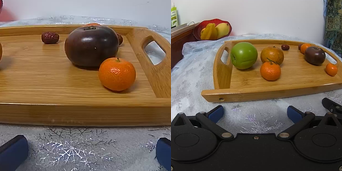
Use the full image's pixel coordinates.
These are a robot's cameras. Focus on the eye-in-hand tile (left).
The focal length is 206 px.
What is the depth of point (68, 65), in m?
0.262
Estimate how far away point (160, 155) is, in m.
0.130
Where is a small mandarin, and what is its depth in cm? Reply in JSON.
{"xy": [116, 74], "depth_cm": 19.7}
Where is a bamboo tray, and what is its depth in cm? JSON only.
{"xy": [40, 111], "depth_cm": 16.2}
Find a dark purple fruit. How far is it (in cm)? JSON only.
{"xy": [91, 46], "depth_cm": 23.0}
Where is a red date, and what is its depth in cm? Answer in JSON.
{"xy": [50, 37], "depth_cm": 32.3}
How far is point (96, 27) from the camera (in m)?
0.240
